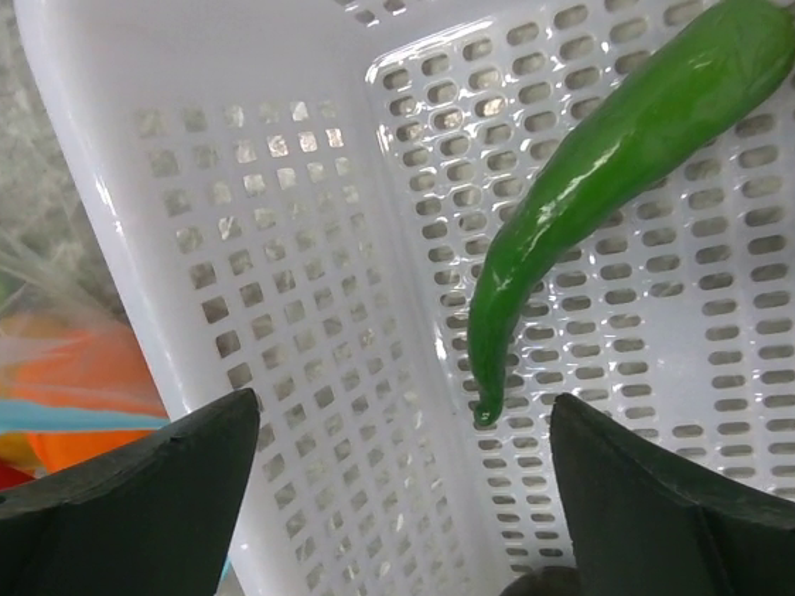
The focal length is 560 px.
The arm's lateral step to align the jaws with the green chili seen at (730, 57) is 8.6 centimetres right.
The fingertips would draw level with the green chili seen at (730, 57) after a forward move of 6.7 centimetres.
